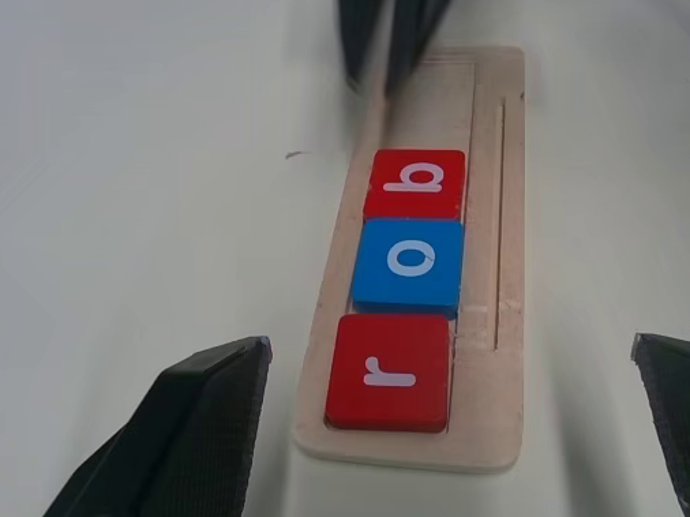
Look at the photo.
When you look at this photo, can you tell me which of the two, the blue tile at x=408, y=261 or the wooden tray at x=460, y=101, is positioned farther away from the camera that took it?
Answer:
The wooden tray.
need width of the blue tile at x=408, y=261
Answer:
About 2.8 centimeters.
